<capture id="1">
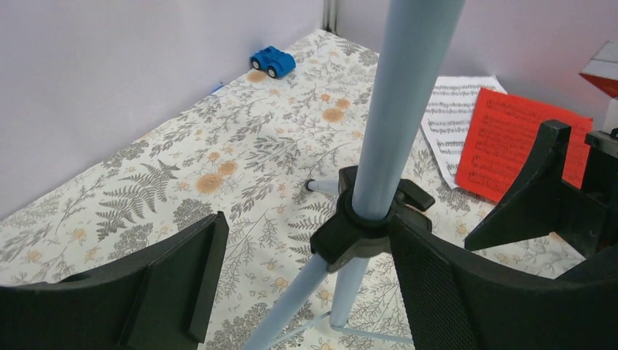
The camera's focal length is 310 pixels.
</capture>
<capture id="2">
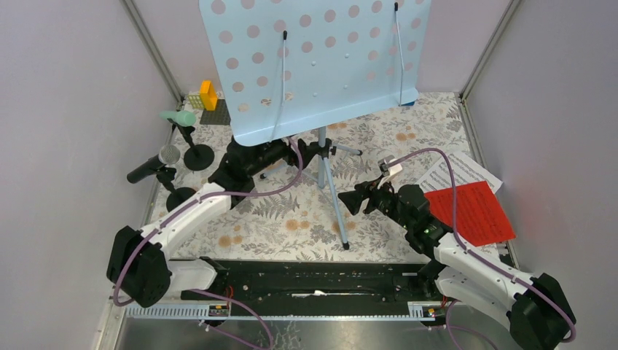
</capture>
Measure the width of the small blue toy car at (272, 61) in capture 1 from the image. 5.6 cm
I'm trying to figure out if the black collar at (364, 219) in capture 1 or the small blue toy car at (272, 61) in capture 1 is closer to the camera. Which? the black collar
